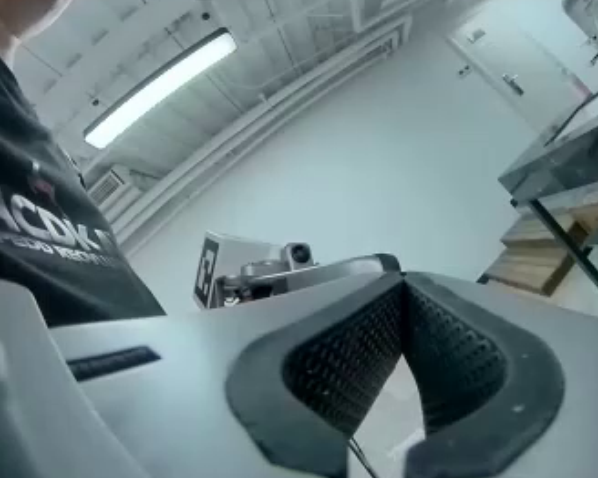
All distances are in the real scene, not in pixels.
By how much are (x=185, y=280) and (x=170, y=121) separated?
1652 mm

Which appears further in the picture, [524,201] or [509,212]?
[509,212]

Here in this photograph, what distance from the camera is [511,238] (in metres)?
2.023

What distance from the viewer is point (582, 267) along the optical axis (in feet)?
2.644

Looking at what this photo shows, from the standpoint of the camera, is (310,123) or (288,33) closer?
(288,33)

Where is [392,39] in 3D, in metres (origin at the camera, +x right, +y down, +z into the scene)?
(0.906, -2.148, 2.345)

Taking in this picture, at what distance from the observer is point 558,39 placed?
1733 millimetres

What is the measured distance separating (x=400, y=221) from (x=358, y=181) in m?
0.593

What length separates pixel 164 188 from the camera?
2.945m

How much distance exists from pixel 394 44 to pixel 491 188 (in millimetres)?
2001

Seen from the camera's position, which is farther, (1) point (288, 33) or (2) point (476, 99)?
(2) point (476, 99)

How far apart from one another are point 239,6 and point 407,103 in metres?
1.996

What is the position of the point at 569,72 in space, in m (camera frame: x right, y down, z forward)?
(1.018, -0.577, 0.570)

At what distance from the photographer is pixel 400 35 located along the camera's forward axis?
2.353 metres

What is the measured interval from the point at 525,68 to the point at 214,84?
353.7 cm

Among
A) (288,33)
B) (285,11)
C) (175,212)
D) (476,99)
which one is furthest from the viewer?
(175,212)

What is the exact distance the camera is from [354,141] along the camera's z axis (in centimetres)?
277.1

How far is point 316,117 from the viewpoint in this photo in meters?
2.888

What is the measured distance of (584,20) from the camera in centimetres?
69.9

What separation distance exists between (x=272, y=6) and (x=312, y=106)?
4.215ft

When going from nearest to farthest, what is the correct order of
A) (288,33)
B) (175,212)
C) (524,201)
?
1. (524,201)
2. (288,33)
3. (175,212)

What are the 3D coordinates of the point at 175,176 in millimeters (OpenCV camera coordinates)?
(-1274, -563, 2892)

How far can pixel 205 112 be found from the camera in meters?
2.582
